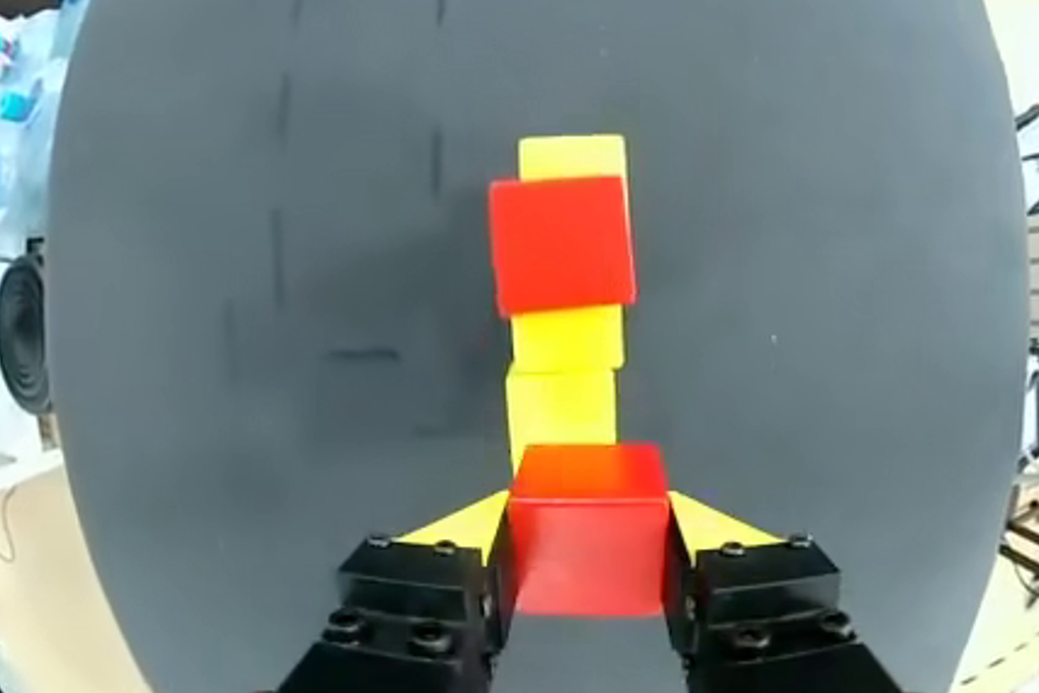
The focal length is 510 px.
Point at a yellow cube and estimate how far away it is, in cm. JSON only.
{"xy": [565, 404], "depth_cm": 14.3}
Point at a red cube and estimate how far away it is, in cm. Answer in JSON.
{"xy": [587, 502], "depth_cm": 9.5}
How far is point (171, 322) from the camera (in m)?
0.210
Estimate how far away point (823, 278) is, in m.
0.242
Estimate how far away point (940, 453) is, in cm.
25.4
